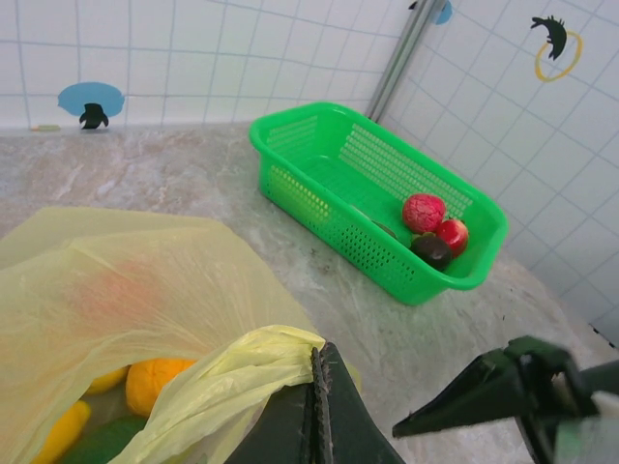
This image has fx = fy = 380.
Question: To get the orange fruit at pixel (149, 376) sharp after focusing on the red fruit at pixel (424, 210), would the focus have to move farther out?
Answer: no

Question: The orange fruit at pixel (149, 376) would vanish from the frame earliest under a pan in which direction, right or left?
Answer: right

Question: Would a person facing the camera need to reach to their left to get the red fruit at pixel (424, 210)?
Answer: yes

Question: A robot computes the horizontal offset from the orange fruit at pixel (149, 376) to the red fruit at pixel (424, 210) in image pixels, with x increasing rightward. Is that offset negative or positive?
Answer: positive

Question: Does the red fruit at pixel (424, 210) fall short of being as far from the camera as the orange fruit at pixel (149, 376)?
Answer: no

